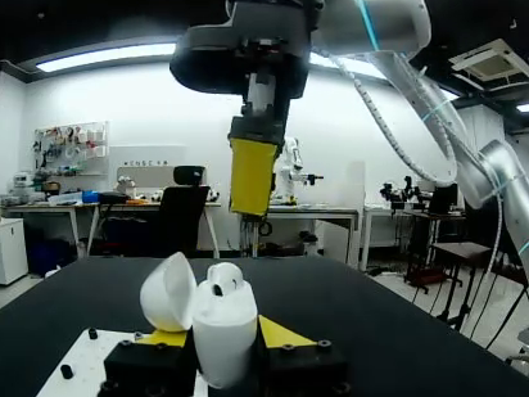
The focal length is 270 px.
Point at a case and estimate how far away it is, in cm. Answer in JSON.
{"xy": [224, 333], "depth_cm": 10.0}
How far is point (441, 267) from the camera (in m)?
2.41
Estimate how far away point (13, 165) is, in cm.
275.7
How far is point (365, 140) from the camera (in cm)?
311.9
